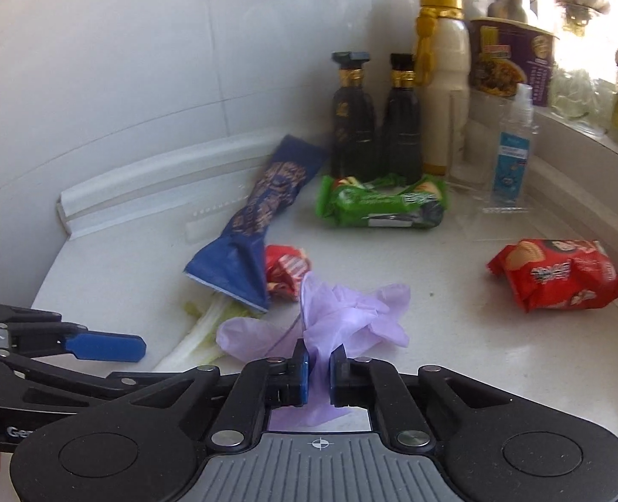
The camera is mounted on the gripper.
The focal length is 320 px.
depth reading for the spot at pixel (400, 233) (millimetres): 287
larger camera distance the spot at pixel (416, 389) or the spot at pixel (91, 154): spot at pixel (91, 154)
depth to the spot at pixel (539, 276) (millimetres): 172
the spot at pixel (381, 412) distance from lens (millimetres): 62
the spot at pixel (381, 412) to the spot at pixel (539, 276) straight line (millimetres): 178
